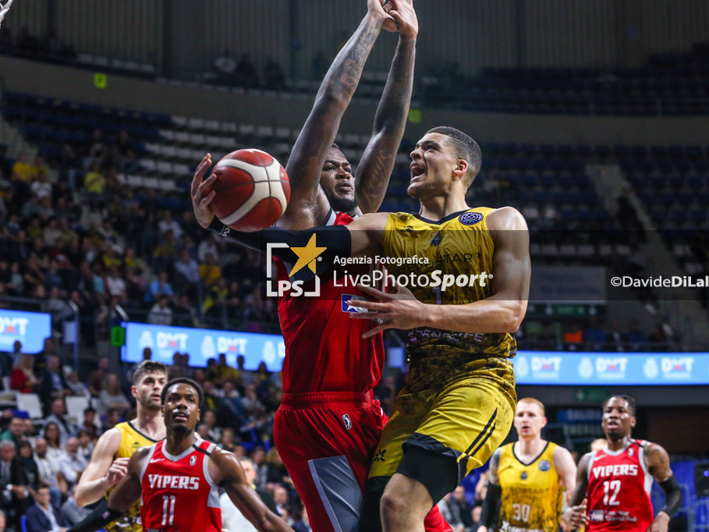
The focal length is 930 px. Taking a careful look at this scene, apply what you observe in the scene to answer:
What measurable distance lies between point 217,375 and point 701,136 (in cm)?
1533

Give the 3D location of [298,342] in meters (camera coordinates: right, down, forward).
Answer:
(-0.25, 0.35, 4.23)

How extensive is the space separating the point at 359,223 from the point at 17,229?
11359 millimetres

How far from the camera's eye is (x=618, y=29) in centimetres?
2566

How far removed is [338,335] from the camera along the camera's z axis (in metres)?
4.22

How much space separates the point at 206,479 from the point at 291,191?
232cm

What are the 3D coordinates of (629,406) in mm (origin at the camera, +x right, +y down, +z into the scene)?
(2324, 1182, 7928)

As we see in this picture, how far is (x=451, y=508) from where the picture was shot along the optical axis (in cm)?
1351

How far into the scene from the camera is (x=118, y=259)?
1542 cm

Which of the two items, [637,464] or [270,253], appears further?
[637,464]

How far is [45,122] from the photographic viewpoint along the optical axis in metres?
18.2

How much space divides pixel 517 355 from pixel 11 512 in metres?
11.0

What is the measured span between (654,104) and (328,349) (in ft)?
72.3

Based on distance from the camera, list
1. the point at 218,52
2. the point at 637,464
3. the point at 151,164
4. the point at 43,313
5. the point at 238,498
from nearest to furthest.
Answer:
the point at 238,498 → the point at 637,464 → the point at 43,313 → the point at 151,164 → the point at 218,52

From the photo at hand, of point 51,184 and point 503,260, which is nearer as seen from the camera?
point 503,260

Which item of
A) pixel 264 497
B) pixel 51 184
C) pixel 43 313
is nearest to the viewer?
pixel 264 497

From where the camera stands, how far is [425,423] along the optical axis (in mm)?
3688

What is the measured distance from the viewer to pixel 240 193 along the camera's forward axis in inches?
145

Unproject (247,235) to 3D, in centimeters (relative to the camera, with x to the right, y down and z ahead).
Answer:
(-45, -13, 388)

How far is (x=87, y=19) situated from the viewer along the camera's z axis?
2111 centimetres

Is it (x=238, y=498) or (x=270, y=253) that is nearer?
(x=270, y=253)

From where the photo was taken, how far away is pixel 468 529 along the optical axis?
43.3 ft

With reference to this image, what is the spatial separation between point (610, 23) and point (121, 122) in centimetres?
1385
